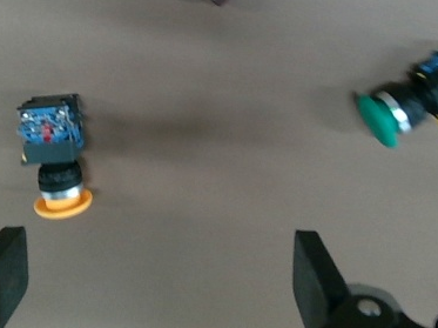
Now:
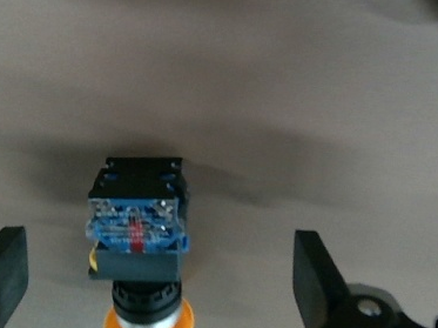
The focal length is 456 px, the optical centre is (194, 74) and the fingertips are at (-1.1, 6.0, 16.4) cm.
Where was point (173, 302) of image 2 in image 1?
[75, 179]
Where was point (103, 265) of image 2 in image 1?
[29, 155]
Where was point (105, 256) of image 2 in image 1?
[29, 149]
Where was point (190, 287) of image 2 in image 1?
[93, 182]
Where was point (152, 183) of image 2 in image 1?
[54, 102]
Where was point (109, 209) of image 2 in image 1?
[29, 116]
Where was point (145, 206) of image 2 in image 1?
[49, 112]
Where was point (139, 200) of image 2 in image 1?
[45, 108]
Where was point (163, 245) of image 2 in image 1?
[62, 137]
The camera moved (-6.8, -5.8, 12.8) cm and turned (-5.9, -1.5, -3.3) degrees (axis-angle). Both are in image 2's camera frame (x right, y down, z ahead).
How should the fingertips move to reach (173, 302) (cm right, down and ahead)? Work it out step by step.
Match in image 1: (75, 179)
Lens distortion: small
Without the rotation = (75, 179) rotated by (5.9, 1.5, 3.3) degrees = (85, 124)
Disparity in y = 124 - 302 = -178 px
Pixels from centre = 124 - 74 = 50 px
Depth = (focal length * move down - pixels from centre * move ahead) / disparity = (456 * (-5.8) - 50 * 12.8) / (-178) = (-2644.8 - 640) / (-178) = -3284.8 / (-178) = 18.5 cm
Right of the camera = (x - centre x) * depth / focal length = (173 - 194) * 18.5 / 456 = -0.9 cm
Down from the camera = (y - centre y) * depth / focal length = (302 - 74) * 18.5 / 456 = 9.2 cm
Offset = (right, down, depth) - fingertips = (-0.9, 9.2, 18.5) - (-1.1, 6.0, 16.4) = (0.2, 3.2, 2.1) cm
Between the fingers? no
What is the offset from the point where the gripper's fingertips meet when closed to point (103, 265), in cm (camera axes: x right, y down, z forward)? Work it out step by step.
Match in image 1: (29, 155)
Lens distortion: small
Without the rotation = (29, 155) rotated by (5.9, 1.5, 3.3) degrees = (41, 98)
Disparity in y = 98 - 265 = -167 px
Pixels from centre = 98 - 74 = 24 px
Depth = (focal length * move down - pixels from centre * move ahead) / disparity = (456 * (-5.8) - 24 * 12.8) / (-167) = (-2644.8 - 307.2) / (-167) = -2952 / (-167) = 17.7 cm
Right of the camera = (x - centre x) * depth / focal length = (103 - 194) * 17.7 / 456 = -3.5 cm
Down from the camera = (y - centre y) * depth / focal length = (265 - 74) * 17.7 / 456 = 7.4 cm
Offset = (right, down, depth) - fingertips = (-3.5, 7.4, 17.7) - (-1.1, 6.0, 16.4) = (-2.4, 1.4, 1.3) cm
Between the fingers? maybe
